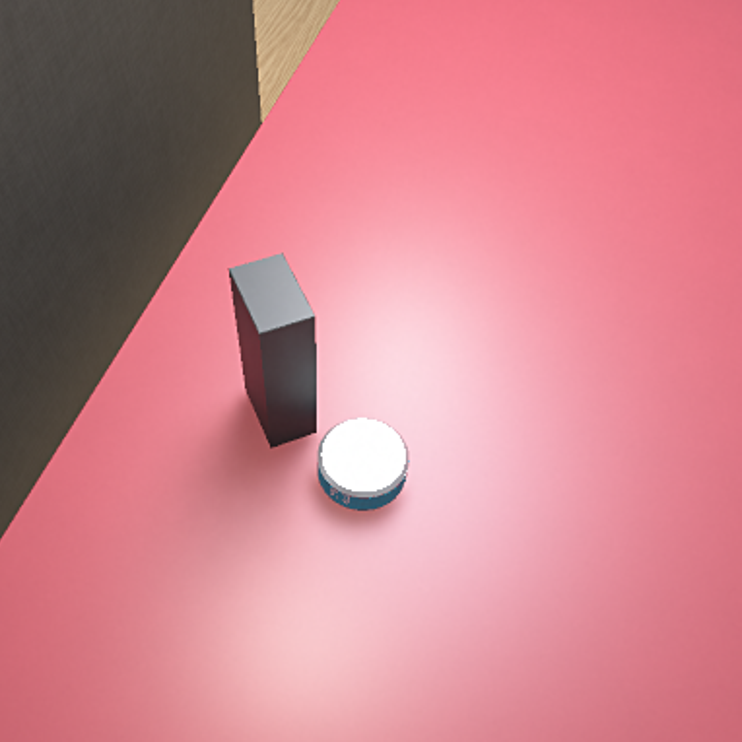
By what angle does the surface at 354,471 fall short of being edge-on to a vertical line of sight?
90 degrees
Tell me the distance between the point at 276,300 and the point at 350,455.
16.7 centimeters
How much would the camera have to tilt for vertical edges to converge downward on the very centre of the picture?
36 degrees
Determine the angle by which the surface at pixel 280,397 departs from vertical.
0 degrees
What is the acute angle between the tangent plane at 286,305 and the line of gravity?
90 degrees
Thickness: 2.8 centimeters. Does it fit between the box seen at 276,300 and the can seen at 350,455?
no
